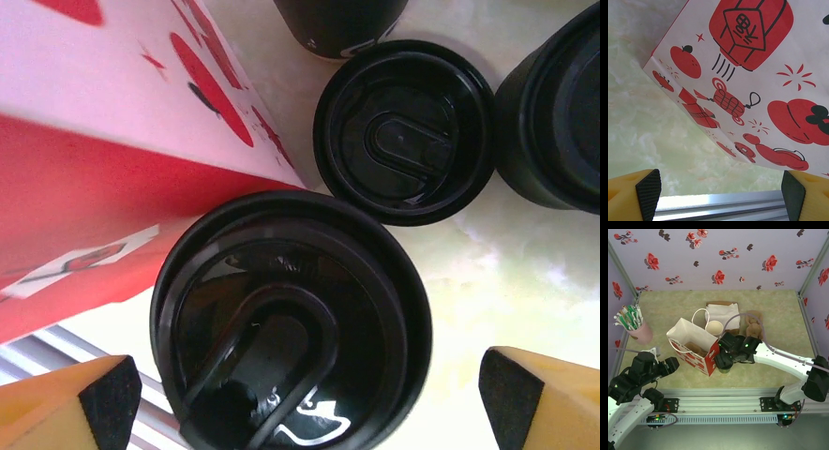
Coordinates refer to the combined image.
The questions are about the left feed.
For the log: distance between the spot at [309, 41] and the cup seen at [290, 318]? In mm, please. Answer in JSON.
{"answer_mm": 146}
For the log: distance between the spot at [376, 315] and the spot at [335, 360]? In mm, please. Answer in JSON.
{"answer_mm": 16}
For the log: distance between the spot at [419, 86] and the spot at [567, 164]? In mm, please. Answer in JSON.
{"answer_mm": 80}
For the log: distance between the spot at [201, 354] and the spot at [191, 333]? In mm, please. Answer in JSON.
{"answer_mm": 7}
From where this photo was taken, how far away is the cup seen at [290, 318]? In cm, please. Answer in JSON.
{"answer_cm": 9.8}
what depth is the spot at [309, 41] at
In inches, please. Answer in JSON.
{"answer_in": 7.2}
